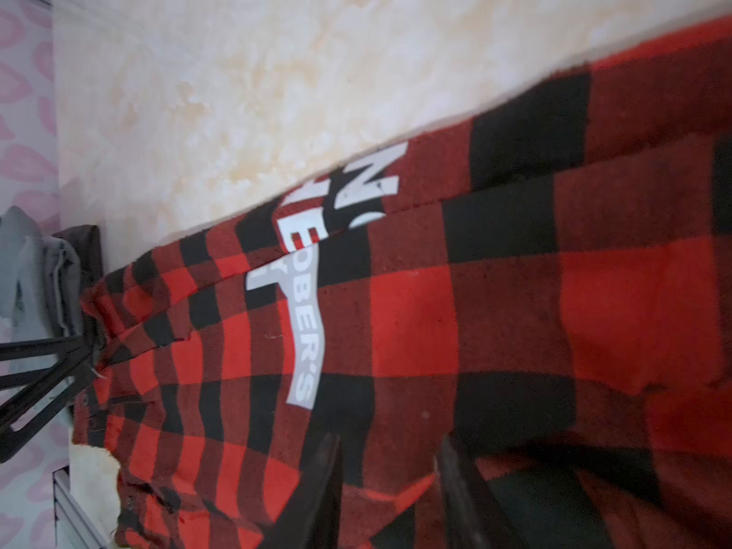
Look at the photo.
### Which is closer to where the photo was taken from, point (370, 58) or point (48, 481)?
Point (370, 58)

### Is point (492, 47) farther from the camera than point (578, 430), or is it the other way around?
Point (492, 47)

### Depth to point (326, 147), please. No need to be exact.
0.18 m

### Give me the range from the camera to point (74, 493). No need to be exact.
0.50 m

### From the viewpoint of this shot, is point (167, 400) under 0.2 m away?
No

### What's the as-the-crow-flies distance from point (48, 481) to point (578, 430)? No need to be exact.
0.81 m

